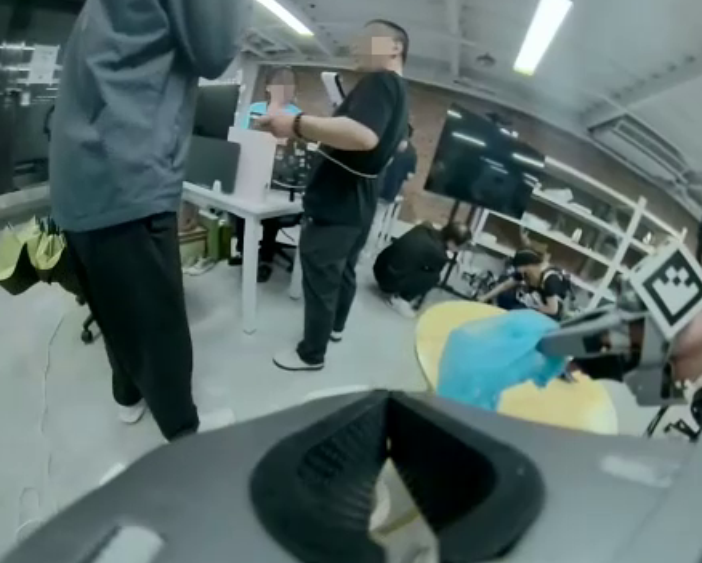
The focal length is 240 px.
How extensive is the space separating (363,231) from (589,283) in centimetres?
352.8

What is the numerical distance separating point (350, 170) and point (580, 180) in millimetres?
3201

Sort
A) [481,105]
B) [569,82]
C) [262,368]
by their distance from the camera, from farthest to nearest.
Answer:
[481,105] → [569,82] → [262,368]

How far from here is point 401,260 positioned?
1858 millimetres

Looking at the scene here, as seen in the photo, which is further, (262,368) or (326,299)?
(262,368)

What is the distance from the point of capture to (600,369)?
0.185m

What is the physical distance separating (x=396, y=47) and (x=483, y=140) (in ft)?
6.744

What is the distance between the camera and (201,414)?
2.945 feet

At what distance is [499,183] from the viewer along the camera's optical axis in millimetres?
2207

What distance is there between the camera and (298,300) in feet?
5.924

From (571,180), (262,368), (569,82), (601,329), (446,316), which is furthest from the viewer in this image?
(571,180)

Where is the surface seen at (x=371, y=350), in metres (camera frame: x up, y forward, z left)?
(-0.441, 1.510, -0.122)

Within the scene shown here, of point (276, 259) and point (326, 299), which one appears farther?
point (276, 259)

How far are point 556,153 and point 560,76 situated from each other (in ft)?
3.761

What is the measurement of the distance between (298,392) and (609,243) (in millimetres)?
4268

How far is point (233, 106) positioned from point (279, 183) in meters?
0.461

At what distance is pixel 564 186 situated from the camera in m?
2.463

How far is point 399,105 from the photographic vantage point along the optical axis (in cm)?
70.9

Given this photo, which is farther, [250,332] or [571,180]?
[571,180]

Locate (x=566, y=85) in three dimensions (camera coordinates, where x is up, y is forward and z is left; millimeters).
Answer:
(2401, 1703, -2540)

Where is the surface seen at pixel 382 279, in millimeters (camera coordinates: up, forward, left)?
(13, 2013, -260)

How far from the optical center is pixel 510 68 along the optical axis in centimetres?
199.0

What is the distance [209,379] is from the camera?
1059mm
